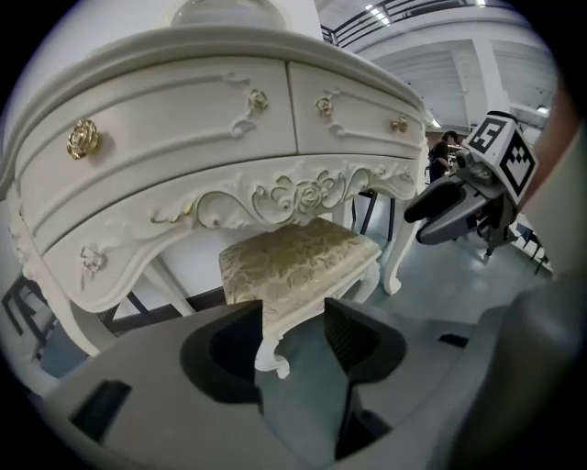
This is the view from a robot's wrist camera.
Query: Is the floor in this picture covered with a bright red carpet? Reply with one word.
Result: No
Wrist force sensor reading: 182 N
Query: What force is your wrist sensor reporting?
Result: My wrist force sensor is reporting 182 N.
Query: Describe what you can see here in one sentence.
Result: An ornate white dressing table with carved floral details and a patterned upholstered stool stand in a large room, with gripper jaws in the foreground and another gripper carrying black-and-white square markers on the right.
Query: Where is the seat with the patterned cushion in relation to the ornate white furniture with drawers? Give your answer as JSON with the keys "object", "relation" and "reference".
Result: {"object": "seat with patterned cushion", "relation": "under", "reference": "ornate white furniture with drawers"}
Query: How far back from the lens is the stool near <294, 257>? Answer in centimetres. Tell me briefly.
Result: The stool near <294, 257> sits 27.0 centimetres from the camera.
